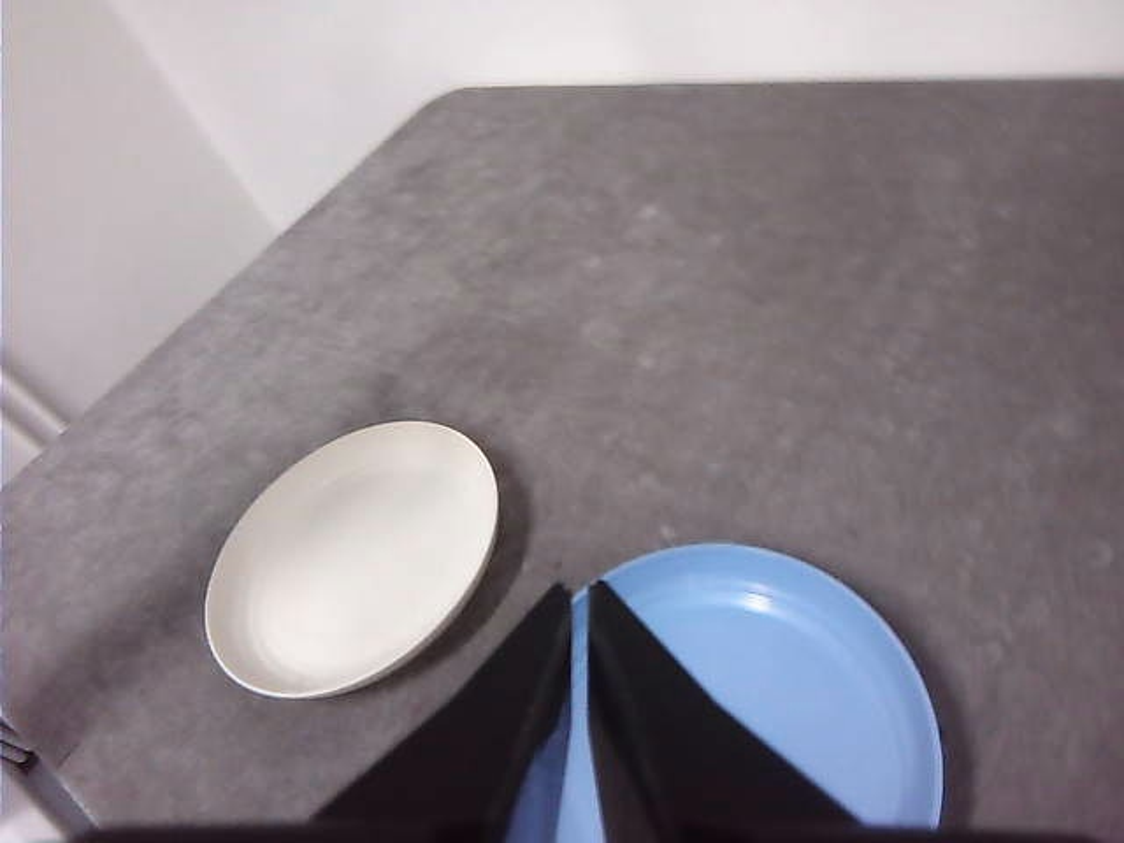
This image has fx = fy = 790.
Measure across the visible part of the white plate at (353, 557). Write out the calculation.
Actual span ≈ 19.7 cm
Edge pixels: (229, 674), (478, 447)
Span in pixels = √((478 - 229)² + (674 - 447)²) = 337 px
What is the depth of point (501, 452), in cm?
54.3
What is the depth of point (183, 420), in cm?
69.2
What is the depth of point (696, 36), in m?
0.757
